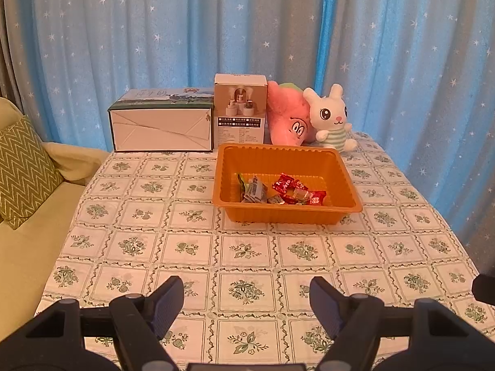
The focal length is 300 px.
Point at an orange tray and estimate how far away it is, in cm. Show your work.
Pixel: (348, 191)
Edges: (214, 182), (353, 186)
Apparent size = sqrt((353 - 214)**2 + (186 - 182)**2) = 139 px
True size ~ 27.4 cm
Depth = focal length * true size / apparent size = 300 * 27.4 / 139 = 59.1 cm
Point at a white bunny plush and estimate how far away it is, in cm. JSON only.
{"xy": [330, 118], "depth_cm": 74.0}
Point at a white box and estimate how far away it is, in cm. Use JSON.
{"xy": [161, 128], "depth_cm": 74.2}
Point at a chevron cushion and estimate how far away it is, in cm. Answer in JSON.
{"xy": [9, 173], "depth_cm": 94.8}
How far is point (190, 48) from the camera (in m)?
0.970
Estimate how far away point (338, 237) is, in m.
0.558
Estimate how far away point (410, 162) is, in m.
1.056
